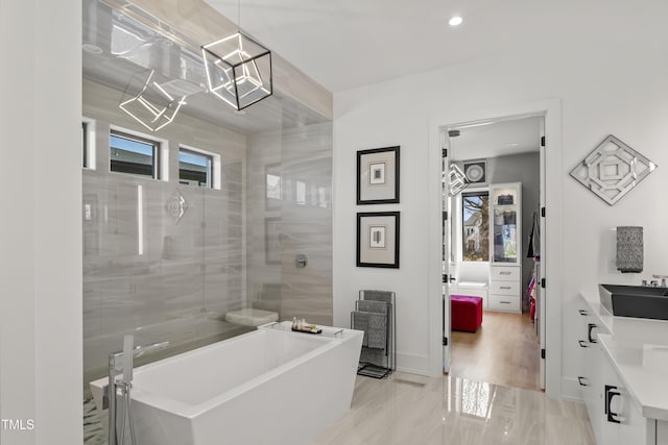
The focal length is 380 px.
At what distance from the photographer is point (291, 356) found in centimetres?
299

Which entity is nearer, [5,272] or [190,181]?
[5,272]

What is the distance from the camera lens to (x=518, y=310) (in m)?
6.51

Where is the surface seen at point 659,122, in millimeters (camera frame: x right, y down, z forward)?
(2454, -756, 2869)

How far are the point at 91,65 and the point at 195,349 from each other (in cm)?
187

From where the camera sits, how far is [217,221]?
9.82 feet

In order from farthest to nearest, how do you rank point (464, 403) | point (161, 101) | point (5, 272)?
point (464, 403)
point (161, 101)
point (5, 272)

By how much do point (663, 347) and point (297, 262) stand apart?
3075mm

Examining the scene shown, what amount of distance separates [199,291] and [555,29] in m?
3.42

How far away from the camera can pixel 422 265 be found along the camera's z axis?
12.3 ft

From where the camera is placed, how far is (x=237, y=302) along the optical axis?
3166mm

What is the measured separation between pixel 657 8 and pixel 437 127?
67.7 inches

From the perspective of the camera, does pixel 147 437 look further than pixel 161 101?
No

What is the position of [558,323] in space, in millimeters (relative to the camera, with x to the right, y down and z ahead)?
(1860, 837, 3143)

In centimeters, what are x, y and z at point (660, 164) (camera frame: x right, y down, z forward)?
(245, -44, 286)

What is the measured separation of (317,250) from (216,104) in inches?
75.2

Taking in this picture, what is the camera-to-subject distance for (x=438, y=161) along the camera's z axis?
3.67m

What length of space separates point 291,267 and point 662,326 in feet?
9.94

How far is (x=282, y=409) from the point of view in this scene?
2.16 m

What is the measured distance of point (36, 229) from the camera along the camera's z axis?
1.33 m

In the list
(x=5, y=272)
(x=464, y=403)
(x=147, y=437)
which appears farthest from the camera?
(x=464, y=403)

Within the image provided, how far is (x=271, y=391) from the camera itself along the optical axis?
2072 mm

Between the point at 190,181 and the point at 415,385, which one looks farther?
the point at 415,385
